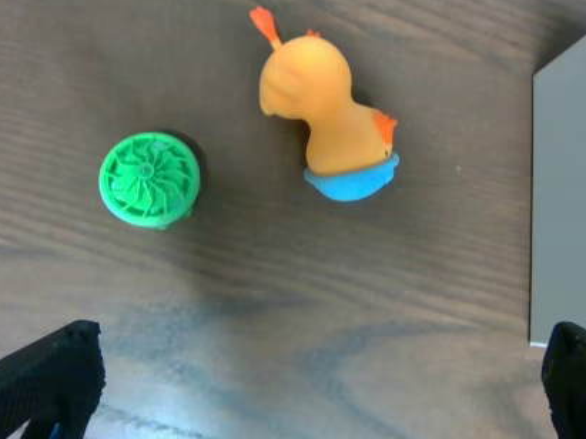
Q1. Sideways distance, fingertips to the green round toy near (150, 167)? [inches] Number only. Use signs: + is right.
A1. -3

Q2. Measure the gap from the fingertips to the orange duck toy near (305, 80). [inches] Number only.
A2. 7

Q3. For this image, determine the depth of the green round toy near (150, 167). [inches] Number only.
A3. 10

